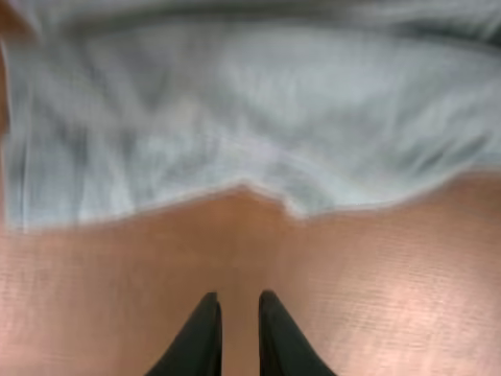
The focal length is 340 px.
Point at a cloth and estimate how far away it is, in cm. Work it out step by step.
Pixel: (333, 114)
Endpoints: (284, 19), (293, 214)
Span in pixels = √((293 - 284)² + (214 - 19)²) = 195 px
Physical span ≈ 9.0 cm
Distance from the camera = focal length · physical span / span in pixels = 340 · 9.0 / 195 = 15.7 cm
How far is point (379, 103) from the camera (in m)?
0.159
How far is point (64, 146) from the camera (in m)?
0.161
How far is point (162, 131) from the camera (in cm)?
16.0
